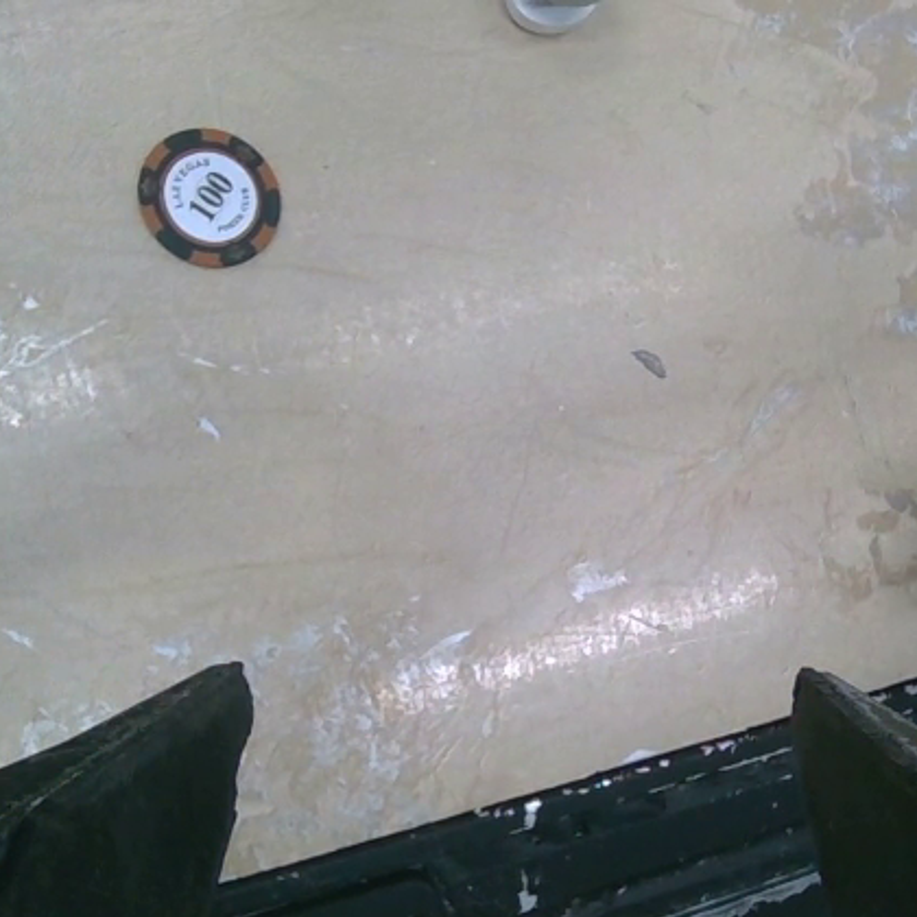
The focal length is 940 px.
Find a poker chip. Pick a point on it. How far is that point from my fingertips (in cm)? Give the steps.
Where the fingertips would meet: pixel (520, 686), depth ~ 14.8 cm
Poker chip: pixel (206, 175), depth ~ 27.6 cm
Forward = object depth - fingertip depth = 27.6 - 14.8 = 12.8 cm
Right of the fingertips ~ -10.0 cm
Down from the fingertips ~ -13.0 cm
Total distance = sqrt(forward**2 + right**2 + down**2) = sqrt(12.8**2 + (-10.0)**2 + (-13.0)**2) = 20.8 cm
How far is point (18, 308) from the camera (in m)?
0.265
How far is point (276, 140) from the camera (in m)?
0.283
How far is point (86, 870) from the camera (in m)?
0.095
